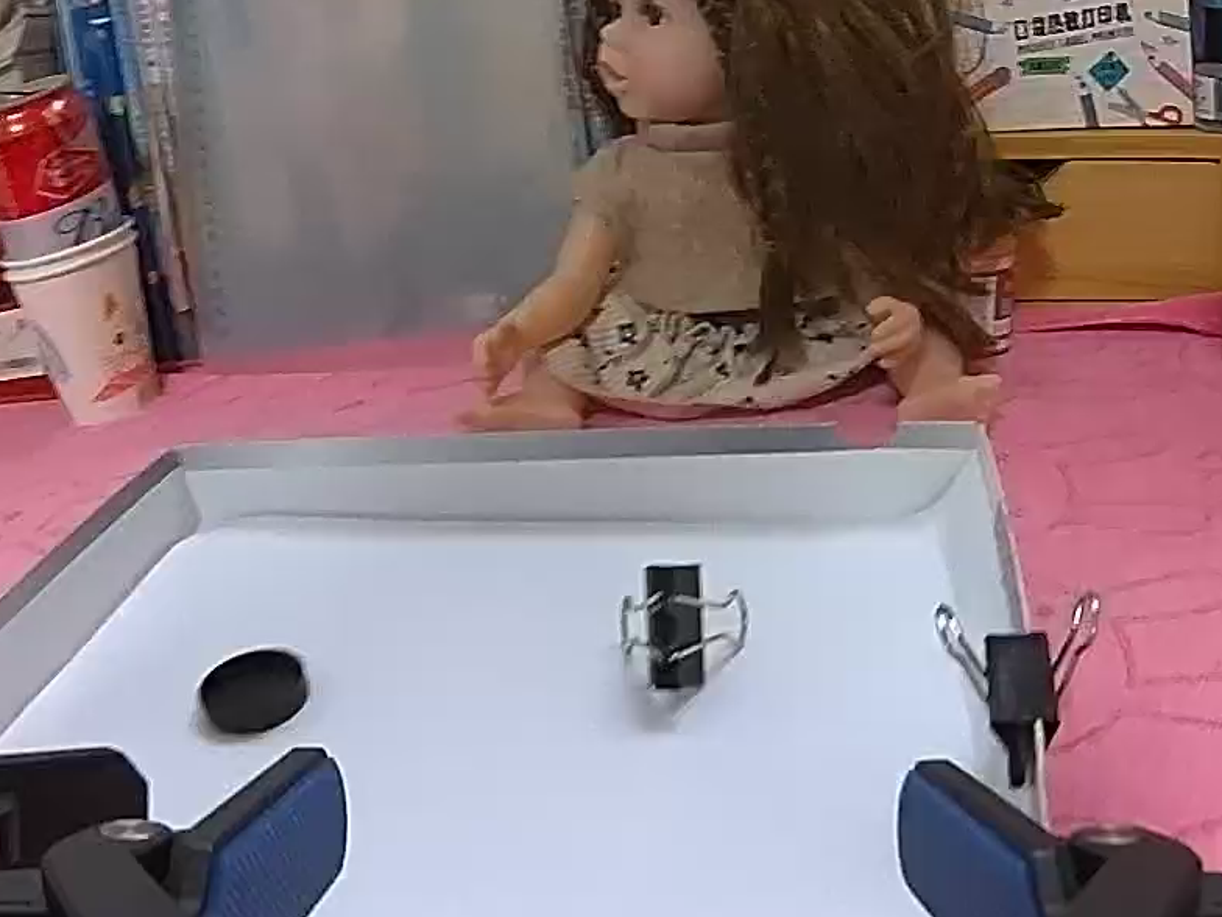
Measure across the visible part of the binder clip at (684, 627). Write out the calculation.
True size ≈ 3.4 cm
Endpoints: (684, 565), (684, 690)
Size in the image = 690 - 565 = 125 px
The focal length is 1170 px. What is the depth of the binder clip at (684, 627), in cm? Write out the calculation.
Distance = focal length × true size / size in the image = 1170 × 3.4 / 125 = 31.8 cm
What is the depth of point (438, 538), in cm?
40.8
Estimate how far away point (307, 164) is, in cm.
59.0
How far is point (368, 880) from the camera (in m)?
0.263
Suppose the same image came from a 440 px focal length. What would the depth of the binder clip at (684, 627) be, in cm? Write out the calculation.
Distance = focal length × true size / size in the image = 440 × 3.4 / 125 = 12.0 cm
